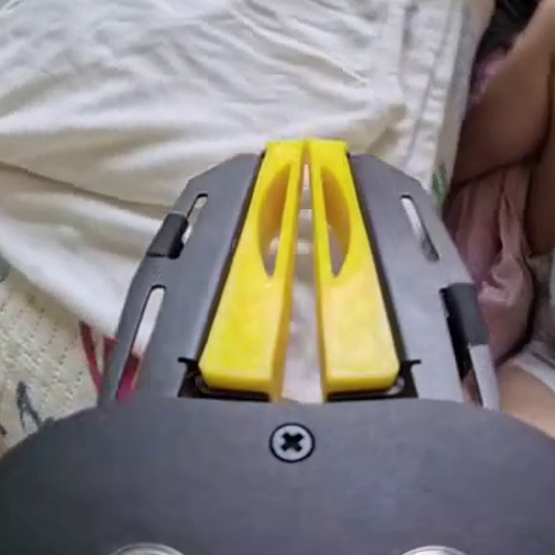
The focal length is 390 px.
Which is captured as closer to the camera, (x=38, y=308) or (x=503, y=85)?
(x=38, y=308)

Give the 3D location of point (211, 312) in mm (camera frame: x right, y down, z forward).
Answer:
(-13, 7, 79)

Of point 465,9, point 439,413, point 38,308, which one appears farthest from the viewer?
point 465,9

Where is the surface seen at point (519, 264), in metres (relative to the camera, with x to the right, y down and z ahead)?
(0.339, 0.004, 0.507)

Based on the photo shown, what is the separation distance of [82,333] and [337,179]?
195 mm

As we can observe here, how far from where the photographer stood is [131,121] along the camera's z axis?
23.6 centimetres

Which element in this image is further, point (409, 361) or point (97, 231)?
point (97, 231)

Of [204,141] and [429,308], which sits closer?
[429,308]

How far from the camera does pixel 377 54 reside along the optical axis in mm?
259

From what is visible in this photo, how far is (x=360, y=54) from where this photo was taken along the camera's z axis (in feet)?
0.851

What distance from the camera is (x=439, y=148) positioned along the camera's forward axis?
0.842ft

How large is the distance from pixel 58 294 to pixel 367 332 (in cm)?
21.9

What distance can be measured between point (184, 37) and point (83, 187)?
135 millimetres

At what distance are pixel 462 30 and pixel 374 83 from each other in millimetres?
139

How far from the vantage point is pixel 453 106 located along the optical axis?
0.274 meters

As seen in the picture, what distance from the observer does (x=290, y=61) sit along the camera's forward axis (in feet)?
0.845

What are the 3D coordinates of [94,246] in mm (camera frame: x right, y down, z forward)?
(-115, -13, 239)

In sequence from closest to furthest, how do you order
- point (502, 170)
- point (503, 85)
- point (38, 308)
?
point (38, 308) < point (503, 85) < point (502, 170)

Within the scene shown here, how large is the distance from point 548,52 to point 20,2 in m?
0.606

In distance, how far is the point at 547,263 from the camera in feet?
1.540

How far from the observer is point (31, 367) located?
0.226 m

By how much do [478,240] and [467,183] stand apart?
11.4cm

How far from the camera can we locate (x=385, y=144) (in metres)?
0.246
